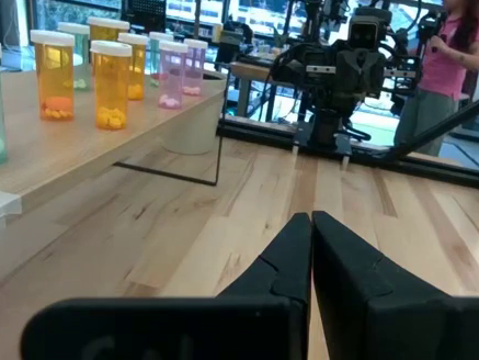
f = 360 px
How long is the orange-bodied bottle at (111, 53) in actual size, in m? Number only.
0.06
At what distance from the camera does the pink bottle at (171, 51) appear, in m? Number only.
0.33
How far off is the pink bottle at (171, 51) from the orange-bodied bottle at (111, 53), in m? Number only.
0.09
